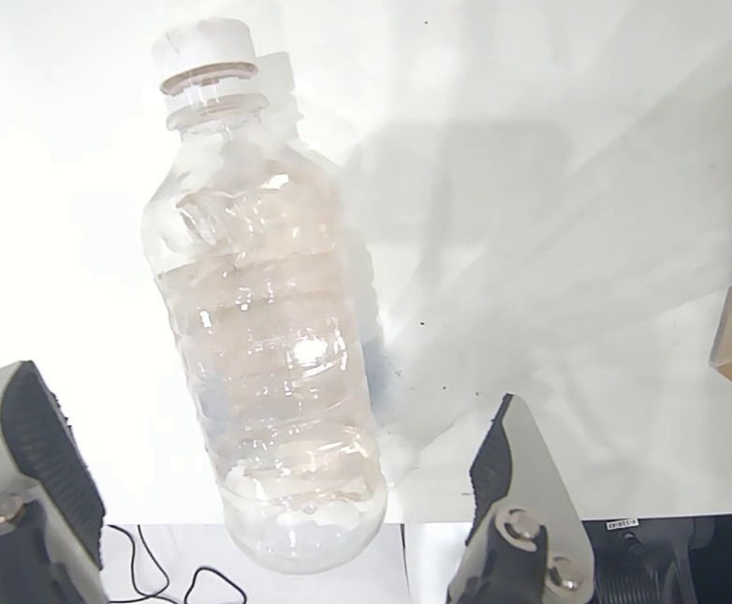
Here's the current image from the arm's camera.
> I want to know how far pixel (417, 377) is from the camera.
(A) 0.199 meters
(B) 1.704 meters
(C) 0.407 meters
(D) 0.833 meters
A
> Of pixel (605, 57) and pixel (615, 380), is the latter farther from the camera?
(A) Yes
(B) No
A
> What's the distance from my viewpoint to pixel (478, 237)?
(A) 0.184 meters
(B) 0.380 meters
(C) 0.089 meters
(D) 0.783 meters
A
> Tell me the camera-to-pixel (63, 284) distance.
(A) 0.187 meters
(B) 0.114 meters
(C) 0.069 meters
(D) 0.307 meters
A
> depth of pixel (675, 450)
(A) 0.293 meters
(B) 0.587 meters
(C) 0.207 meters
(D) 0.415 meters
C
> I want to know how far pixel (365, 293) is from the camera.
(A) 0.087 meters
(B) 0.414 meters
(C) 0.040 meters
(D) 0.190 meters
D
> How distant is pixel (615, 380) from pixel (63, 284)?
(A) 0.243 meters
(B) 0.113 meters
A
